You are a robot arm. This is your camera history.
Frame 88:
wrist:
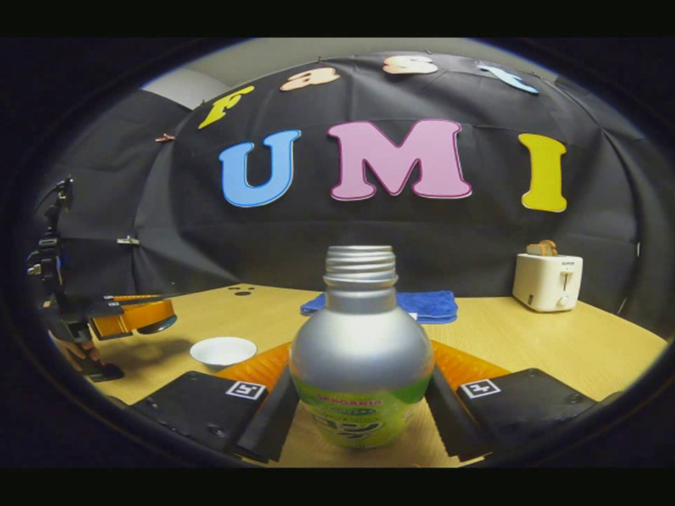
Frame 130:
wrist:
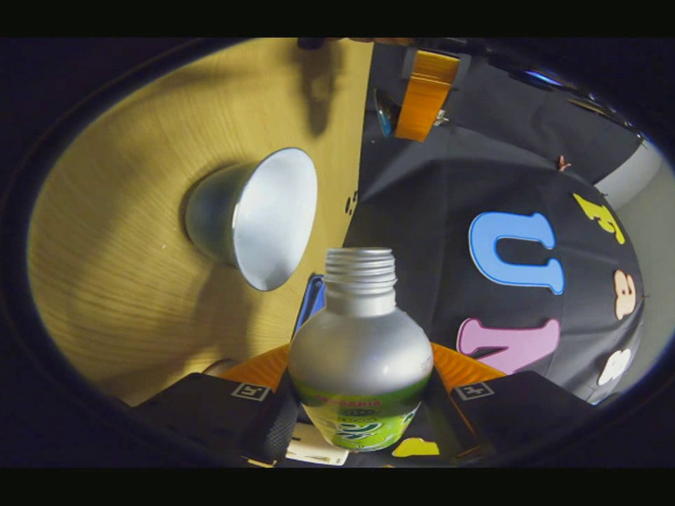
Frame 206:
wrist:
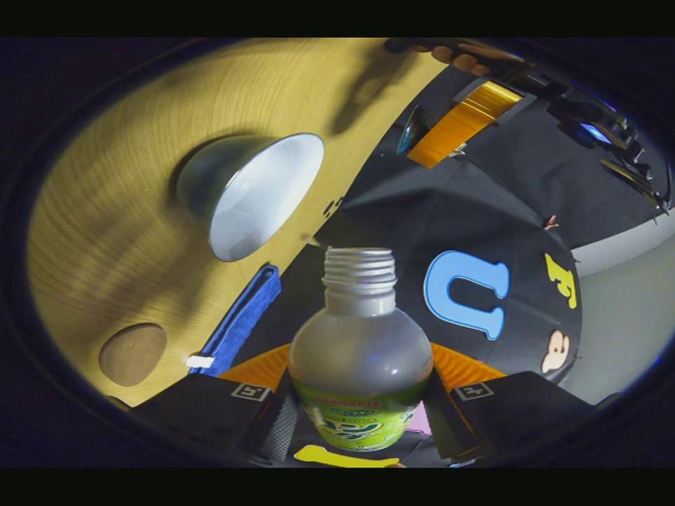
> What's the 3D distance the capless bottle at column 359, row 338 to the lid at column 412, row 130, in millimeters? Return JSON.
{"estimate_mm": 204}
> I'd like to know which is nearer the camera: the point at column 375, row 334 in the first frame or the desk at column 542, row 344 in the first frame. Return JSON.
{"estimate": "point at column 375, row 334 in the first frame"}
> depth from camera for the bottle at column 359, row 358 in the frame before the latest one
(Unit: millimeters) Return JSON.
{"estimate_mm": 75}
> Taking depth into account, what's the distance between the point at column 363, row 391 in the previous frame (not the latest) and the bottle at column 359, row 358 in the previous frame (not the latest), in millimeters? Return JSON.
{"estimate_mm": 16}
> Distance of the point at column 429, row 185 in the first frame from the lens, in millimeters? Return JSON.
{"estimate_mm": 517}
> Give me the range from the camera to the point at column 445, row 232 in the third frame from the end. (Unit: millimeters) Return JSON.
{"estimate_mm": 534}
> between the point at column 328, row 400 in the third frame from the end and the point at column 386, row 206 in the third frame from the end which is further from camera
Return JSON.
{"estimate": "point at column 386, row 206 in the third frame from the end"}
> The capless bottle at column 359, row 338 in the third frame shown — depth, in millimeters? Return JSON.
{"estimate_mm": 82}
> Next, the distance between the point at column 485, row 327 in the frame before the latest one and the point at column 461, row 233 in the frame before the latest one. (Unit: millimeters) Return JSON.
{"estimate_mm": 291}
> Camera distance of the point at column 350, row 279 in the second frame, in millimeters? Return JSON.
{"estimate_mm": 86}
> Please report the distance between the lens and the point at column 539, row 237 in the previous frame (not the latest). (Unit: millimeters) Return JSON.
{"estimate_mm": 462}
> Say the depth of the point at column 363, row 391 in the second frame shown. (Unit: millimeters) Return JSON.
{"estimate_mm": 71}
